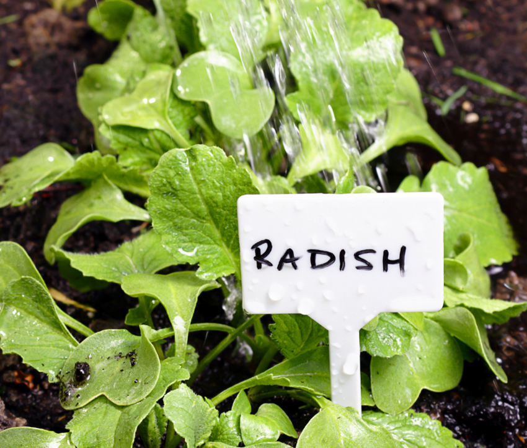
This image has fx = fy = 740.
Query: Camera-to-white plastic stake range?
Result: Somewhere near 8.4 inches.
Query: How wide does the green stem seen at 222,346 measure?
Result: roughly 0.1 inches
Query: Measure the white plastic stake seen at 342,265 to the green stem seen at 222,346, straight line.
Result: Around 2.2 inches.
